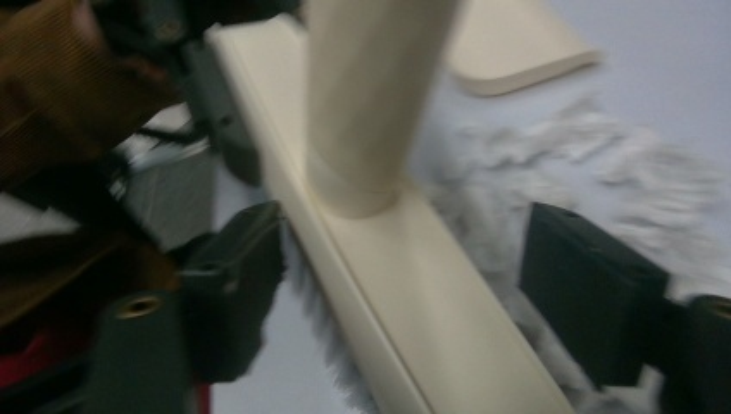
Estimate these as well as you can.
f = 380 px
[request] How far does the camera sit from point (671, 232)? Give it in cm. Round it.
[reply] That's 19cm.
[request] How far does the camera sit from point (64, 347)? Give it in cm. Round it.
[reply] That's 29cm.
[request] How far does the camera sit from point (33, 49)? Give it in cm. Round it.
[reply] That's 21cm.
